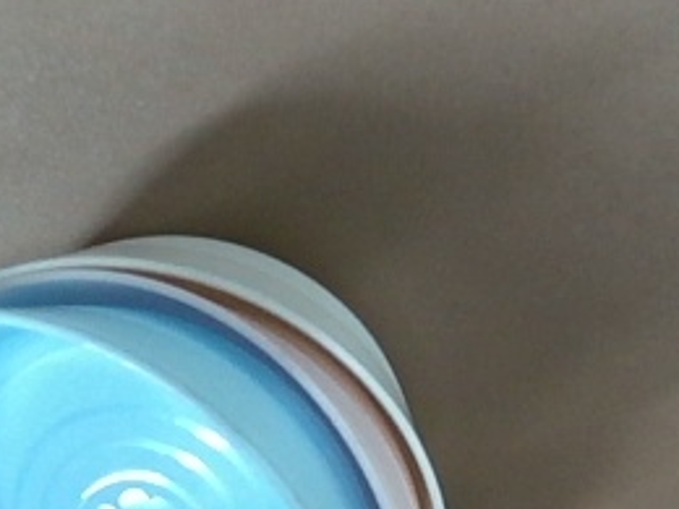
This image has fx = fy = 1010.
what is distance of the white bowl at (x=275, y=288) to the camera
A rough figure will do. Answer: 21 centimeters
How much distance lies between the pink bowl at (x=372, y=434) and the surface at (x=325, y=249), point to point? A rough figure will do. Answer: 4 centimeters
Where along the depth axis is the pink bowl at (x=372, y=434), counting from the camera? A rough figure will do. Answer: 20 centimeters
